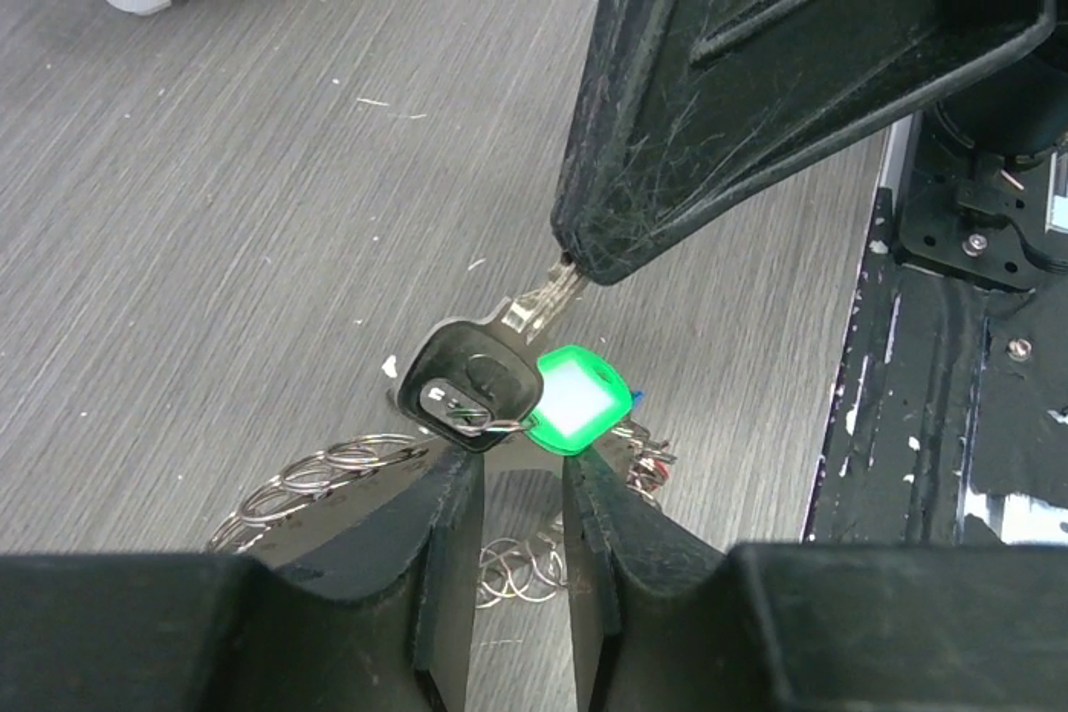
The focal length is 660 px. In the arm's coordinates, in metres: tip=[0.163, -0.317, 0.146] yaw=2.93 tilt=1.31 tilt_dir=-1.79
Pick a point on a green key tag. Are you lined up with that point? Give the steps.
Green key tag: at (582, 405)
Going straight down, the gripper lands at: (520, 449)
Error right in the image ≈ 0.013 m
Error up in the image ≈ 0.004 m
Image right, in the arm's axes = (cos(yaw), sin(yaw)) = (cos(2.93), sin(2.93)) = (-0.978, 0.210)
Image up, in the arm's axes = (-sin(yaw), cos(yaw)) = (-0.210, -0.978)
Move = error right × image right + error up × image up = 0.013 × (-0.978, 0.210) + 0.004 × (-0.210, -0.978) = (-0.014, -0.001) m
Target = tip + move = (0.163, -0.317) + (-0.014, -0.001) = (0.149, -0.318) m
Distance to move = √((-0.014)² + (-0.001)²) = 0.014 m
Lined up (within 0.02 m)? 0.014 < 0.02, so yes
